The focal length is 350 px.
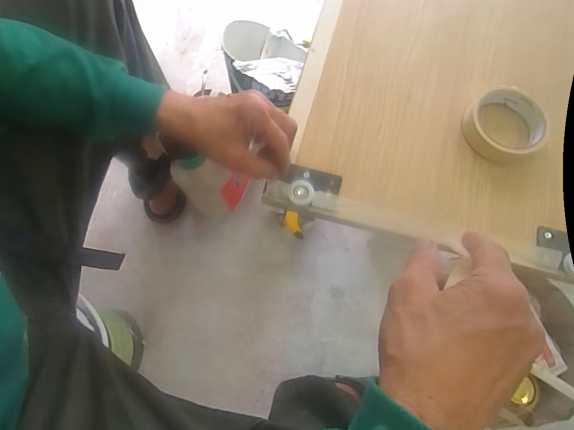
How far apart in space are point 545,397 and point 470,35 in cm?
61.0

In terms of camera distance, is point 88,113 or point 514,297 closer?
point 514,297

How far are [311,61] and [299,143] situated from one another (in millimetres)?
126

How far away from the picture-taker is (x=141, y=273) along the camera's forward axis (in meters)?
0.732

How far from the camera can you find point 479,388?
0.174 meters

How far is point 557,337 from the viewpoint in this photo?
0.631 metres

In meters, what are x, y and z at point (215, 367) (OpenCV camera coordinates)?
(-0.139, 0.295, 0.681)

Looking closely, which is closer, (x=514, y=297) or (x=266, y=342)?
(x=514, y=297)

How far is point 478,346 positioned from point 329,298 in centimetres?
55.5

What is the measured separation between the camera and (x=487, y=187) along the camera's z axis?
0.415 meters

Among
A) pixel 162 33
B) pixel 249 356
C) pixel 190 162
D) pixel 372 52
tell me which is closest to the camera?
pixel 372 52

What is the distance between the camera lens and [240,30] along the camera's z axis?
0.681 meters

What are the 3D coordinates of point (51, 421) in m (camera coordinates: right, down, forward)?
(-0.214, 0.188, 0.320)

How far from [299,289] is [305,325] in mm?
72

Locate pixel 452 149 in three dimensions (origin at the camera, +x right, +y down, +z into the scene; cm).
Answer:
(20.4, -8.1, 43.3)

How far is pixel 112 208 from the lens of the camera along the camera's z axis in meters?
0.782

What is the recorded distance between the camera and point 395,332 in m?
0.192

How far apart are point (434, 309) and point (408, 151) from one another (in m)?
0.286

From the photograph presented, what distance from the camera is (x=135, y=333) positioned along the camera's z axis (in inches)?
26.72

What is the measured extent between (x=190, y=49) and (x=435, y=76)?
705 millimetres

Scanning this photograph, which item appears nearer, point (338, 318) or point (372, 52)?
point (372, 52)

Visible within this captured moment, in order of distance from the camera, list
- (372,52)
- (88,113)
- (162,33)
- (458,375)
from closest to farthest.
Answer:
(458,375), (88,113), (372,52), (162,33)

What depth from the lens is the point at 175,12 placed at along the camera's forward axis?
3.196 ft
